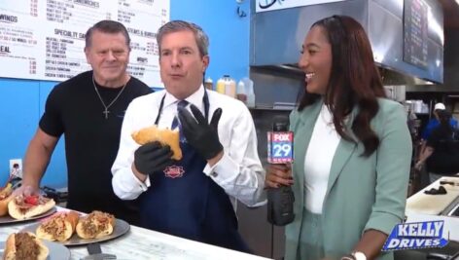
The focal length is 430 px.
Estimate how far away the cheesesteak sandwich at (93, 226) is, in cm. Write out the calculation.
Edges: (76, 225), (114, 225)
Real size ~ 10.6 cm
Size in the image = 114 - 76 = 38 px
Distance from the camera = focal length * real size / size in the image = 430 * 10.6 / 38 = 119.9 cm
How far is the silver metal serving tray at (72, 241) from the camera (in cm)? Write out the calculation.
Edges: (22, 230), (130, 226)
Real size ~ 30.4 cm
Size in the image = sqrt((130 - 22)**2 + (230 - 226)**2) = 108 px
Distance from the camera = focal length * real size / size in the image = 430 * 30.4 / 108 = 121.0 cm
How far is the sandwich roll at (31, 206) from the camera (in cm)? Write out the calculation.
Edges: (7, 205), (55, 205)
Real size ~ 15.5 cm
Size in the image = 55 - 7 = 48 px
Distance from the camera = focal length * real size / size in the image = 430 * 15.5 / 48 = 138.9 cm
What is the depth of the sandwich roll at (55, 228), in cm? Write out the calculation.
Edges: (36, 228), (75, 228)
Real size ~ 10.8 cm
Size in the image = 75 - 36 = 39 px
Distance from the camera = focal length * real size / size in the image = 430 * 10.8 / 39 = 119.1 cm
